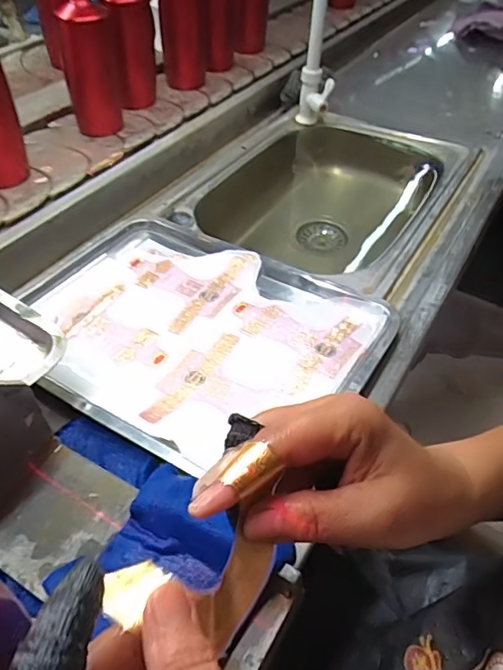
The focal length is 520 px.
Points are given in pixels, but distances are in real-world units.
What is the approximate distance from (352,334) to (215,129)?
52.2cm

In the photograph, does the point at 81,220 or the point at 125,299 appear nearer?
the point at 125,299

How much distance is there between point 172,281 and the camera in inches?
24.28

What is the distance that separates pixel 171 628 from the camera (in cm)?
17.5

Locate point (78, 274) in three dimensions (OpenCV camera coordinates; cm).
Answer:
(-20.6, -7.3, 61.9)

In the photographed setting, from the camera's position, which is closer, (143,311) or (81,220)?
(143,311)

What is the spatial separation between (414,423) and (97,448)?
2.441 feet

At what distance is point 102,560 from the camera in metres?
0.362

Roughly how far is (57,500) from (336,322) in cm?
32.4

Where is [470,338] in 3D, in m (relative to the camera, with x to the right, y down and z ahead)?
(0.531, 0.008, 1.261)

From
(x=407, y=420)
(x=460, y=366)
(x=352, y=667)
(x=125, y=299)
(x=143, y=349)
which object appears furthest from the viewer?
(x=460, y=366)

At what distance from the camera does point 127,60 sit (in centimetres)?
87.8

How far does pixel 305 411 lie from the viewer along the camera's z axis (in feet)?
0.794

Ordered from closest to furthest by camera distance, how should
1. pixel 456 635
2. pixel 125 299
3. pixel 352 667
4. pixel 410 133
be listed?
1. pixel 456 635
2. pixel 352 667
3. pixel 125 299
4. pixel 410 133

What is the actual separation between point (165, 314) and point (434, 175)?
517 millimetres

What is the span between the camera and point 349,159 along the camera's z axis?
3.262 feet

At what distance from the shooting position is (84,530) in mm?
392

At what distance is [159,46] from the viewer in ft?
3.327

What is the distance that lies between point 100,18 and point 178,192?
267 mm

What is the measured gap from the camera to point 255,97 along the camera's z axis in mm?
1010

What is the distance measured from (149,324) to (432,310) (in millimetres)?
315

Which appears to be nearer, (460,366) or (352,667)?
(352,667)

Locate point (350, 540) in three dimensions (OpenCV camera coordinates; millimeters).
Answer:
(43, 88, 222)
